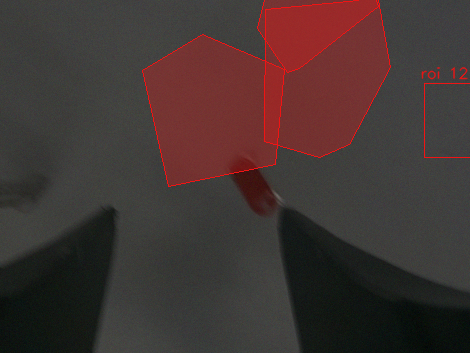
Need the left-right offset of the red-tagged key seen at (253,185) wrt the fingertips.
right by 45 mm
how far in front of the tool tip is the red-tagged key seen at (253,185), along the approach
107 mm
